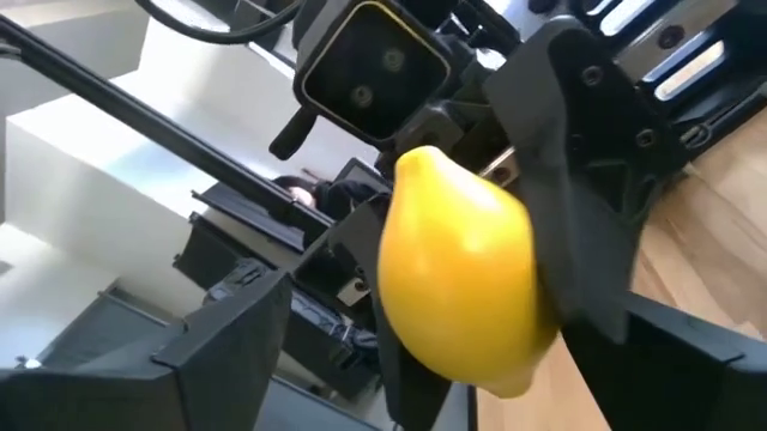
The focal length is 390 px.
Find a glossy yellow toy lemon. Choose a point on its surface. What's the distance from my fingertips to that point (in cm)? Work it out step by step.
Where the fingertips would meet: at (428, 281), depth ≈ 10.9 cm
Glossy yellow toy lemon: at (467, 307), depth ≈ 8.0 cm
Ahead = object depth - fingertip depth = 8.0 - 10.9 = -2.9 cm
Right of the fingertips ≈ 0.5 cm
Down from the fingertips ≈ 0.1 cm
Distance = √(ahead² + right² + down²) = √((-2.9)² + 0.5² + 0.1²) = 2.9 cm
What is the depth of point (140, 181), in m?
2.72
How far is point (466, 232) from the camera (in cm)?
8.2
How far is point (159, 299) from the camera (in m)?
3.08
